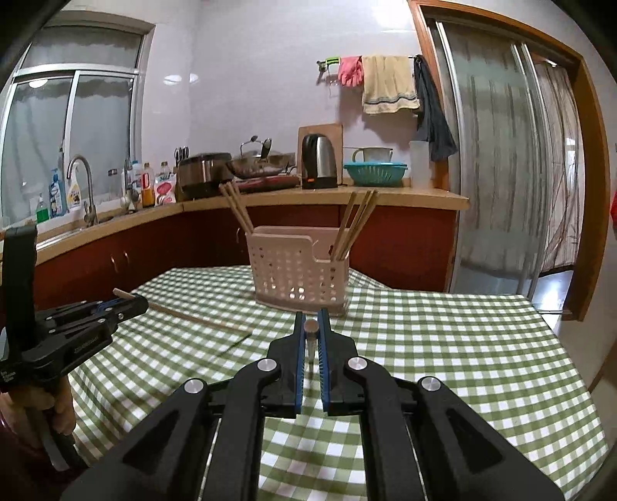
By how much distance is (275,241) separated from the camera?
15.70 inches

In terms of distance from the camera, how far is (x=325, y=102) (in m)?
1.126

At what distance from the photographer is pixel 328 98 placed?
3.641 feet

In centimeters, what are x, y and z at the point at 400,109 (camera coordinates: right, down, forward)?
(46.5, -77.5, 97.5)

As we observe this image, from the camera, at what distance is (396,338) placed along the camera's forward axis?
0.343 m

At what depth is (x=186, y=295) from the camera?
511mm

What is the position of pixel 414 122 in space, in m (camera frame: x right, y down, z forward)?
(0.549, -0.721, 1.002)

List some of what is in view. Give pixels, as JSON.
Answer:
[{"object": "single chopstick", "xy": [192, 318]}]

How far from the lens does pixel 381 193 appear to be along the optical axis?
664 mm

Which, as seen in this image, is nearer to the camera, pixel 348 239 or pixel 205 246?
pixel 348 239

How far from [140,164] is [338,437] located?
1703 millimetres

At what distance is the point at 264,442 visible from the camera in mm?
187

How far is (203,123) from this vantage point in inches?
55.96

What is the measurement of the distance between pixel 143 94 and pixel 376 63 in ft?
4.951

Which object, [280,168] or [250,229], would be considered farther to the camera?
[280,168]

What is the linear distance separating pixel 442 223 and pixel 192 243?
1039 mm

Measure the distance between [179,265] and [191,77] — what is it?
5.249 ft

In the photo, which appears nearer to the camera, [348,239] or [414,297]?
[348,239]
